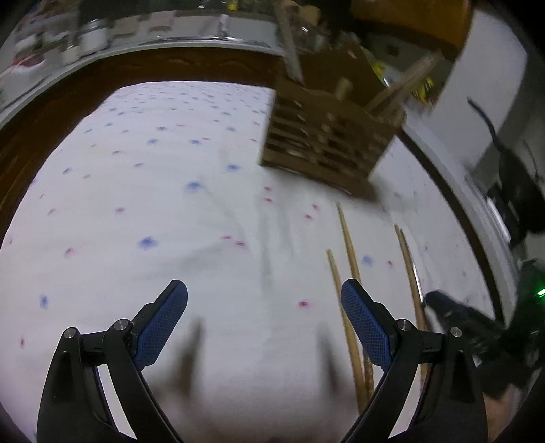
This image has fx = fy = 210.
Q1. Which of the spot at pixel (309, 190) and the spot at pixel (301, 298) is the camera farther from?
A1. the spot at pixel (309, 190)

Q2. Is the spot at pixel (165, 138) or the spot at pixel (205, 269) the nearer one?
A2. the spot at pixel (205, 269)

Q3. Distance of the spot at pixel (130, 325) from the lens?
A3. 0.07 m

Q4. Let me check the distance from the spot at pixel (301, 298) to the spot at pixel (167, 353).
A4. 0.12 m

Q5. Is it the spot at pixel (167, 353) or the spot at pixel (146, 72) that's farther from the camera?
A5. the spot at pixel (146, 72)

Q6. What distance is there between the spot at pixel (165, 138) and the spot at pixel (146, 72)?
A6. 1.09 m

